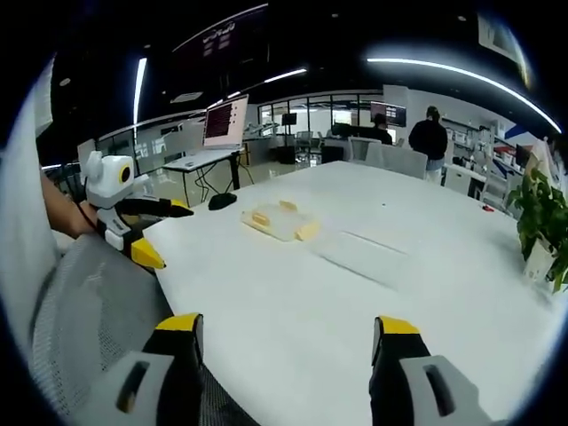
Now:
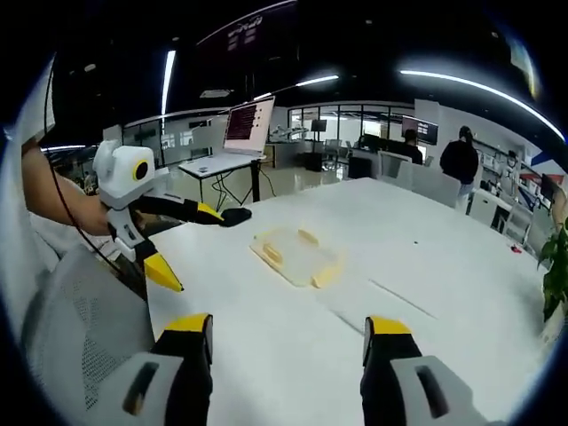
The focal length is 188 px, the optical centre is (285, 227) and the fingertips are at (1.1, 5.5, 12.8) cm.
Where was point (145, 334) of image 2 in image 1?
[158, 301]
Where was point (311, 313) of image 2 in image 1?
[300, 258]
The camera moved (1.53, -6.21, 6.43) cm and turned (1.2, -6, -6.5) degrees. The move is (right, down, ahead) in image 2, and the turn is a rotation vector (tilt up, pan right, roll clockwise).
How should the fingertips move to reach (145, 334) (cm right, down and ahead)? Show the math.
Match in image 1: (158, 301)
Lens distortion: too large to triangulate
Estimated depth ~ 19.3 cm
Right of the camera ~ -21.7 cm
Down from the camera ~ 16.5 cm
From the fingertips = (right, down, depth) - fingertips = (-21.7, 16.5, 19.3) - (1.1, 5.5, 12.8) = (-22.8, 11.0, 6.5) cm
Between the fingers? no
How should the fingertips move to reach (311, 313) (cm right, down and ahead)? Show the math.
Match in image 1: (300, 258)
Lens distortion: too large to triangulate
Estimated depth ~ 25.8 cm
Right of the camera ~ 4.0 cm
Down from the camera ~ 12.9 cm
From the fingertips = (right, down, depth) - fingertips = (4.0, 12.9, 25.8) - (1.1, 5.5, 12.8) = (2.9, 7.4, 13.0) cm
Between the fingers? no
